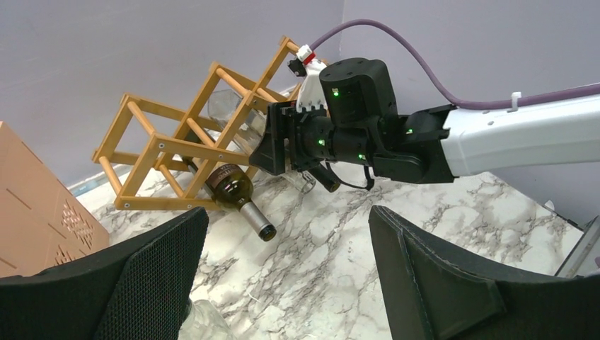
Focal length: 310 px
Operator: Could you work out the 3D offset from the gripper's fingertips to the brown label? Three numbers please, in cm, along the camera axes: x right, y down, z forward.
Robot: (-12.3, -2.6, 38.4)
